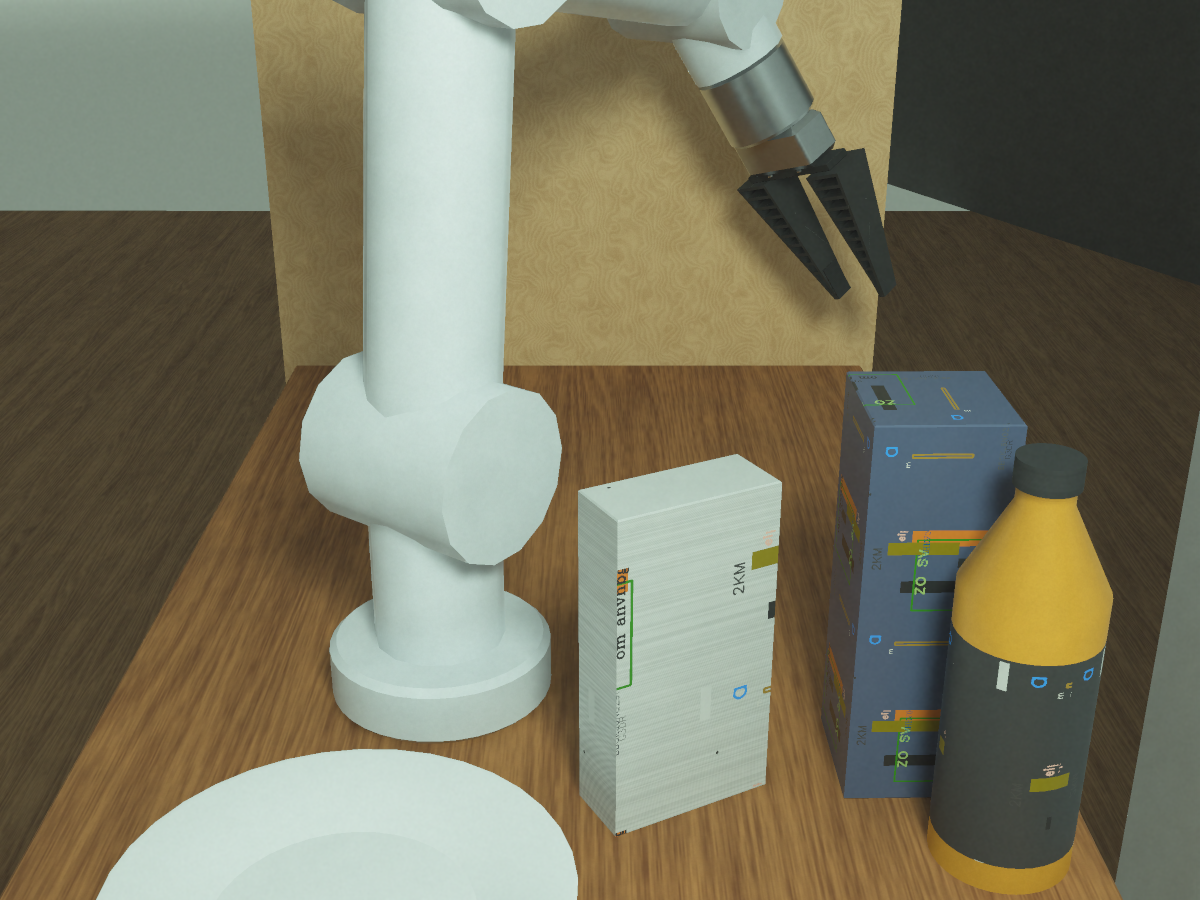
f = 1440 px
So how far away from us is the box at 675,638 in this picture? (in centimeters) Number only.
68

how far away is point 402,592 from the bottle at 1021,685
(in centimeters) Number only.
32

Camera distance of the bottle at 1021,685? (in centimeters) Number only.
62

